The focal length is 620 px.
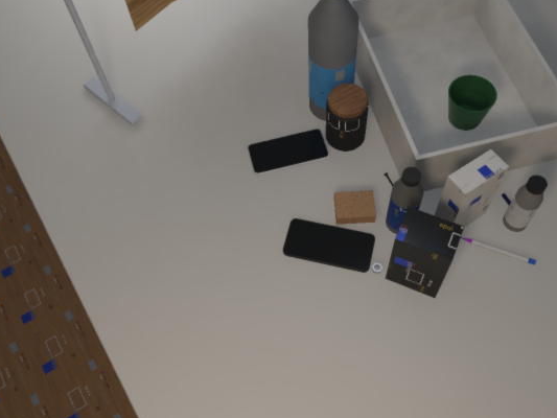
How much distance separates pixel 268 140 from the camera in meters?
1.221

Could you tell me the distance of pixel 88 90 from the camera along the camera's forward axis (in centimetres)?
131.2

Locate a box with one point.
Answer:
[471,189]

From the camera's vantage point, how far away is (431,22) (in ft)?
4.422

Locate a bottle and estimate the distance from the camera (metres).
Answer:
[330,45], 1.057 metres

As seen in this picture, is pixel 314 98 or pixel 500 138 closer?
pixel 500 138

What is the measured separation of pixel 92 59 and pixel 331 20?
1.530 feet

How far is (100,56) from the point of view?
136.3 centimetres

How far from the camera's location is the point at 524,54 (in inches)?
46.92

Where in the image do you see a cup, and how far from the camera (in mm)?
(470, 99), 1225 mm

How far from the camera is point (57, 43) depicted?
1.390 m

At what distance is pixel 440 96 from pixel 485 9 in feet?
0.728

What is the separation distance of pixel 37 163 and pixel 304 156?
53.3cm

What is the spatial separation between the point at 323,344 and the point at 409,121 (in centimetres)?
48.2

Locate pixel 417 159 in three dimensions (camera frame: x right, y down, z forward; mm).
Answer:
(235, -84, 1050)

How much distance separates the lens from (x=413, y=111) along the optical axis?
1.243m

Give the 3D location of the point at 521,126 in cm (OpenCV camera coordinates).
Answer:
(47.4, -16.0, 121.1)

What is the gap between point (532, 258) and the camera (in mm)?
1082
